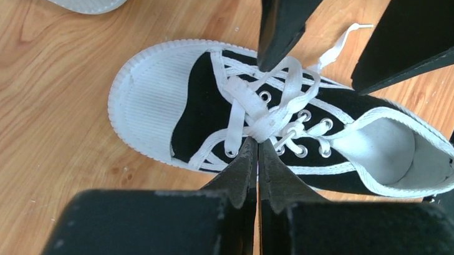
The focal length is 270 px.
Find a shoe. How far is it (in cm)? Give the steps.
Pixel: (194, 99)
Opposite edges: (113, 81), (415, 115)
Span in the image = √((415 - 113)² + (115 - 81)²) = 304 px
True span ≈ 20.5 cm
Distance = focal length · true span / span in the image = 270 · 20.5 / 304 = 18.2 cm
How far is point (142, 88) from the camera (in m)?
0.169
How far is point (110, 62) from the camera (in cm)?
19.9
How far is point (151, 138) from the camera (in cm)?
17.1
